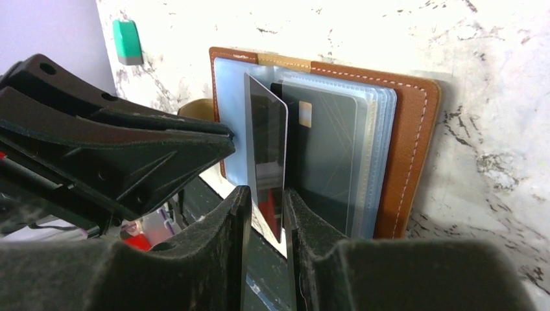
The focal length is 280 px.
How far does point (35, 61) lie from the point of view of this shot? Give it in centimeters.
15.4 cm.
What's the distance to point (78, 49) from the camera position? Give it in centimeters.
54.1 cm.
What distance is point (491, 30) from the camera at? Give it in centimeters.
7.7 cm.
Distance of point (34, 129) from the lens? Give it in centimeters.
13.2 cm.
